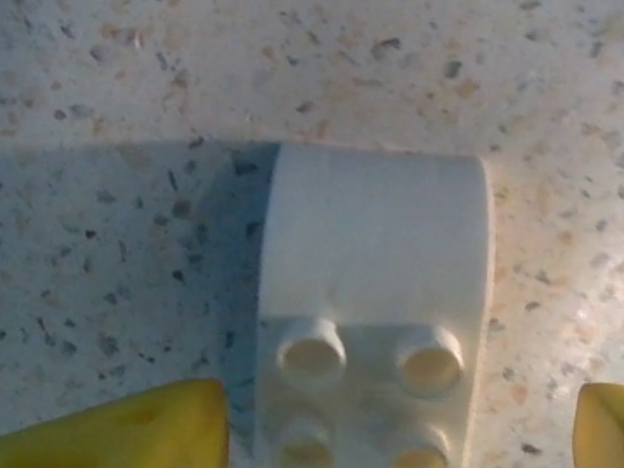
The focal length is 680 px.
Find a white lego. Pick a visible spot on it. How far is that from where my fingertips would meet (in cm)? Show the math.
Where the fingertips would meet: at (399, 418), depth ≈ 9.3 cm
White lego: at (377, 241), depth ≈ 9.4 cm
Ahead = object depth − fingertip depth = 9.4 − 9.3 = 0.1 cm
Right of the fingertips ≈ -0.3 cm
Down from the fingertips ≈ -2.4 cm
Total distance = √(ahead² + right² + down²) = √(0.1² + (-0.3)² + (-2.4)²) = 2.4 cm
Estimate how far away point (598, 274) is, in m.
0.113
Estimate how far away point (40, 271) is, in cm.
11.1
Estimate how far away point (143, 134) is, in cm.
10.5
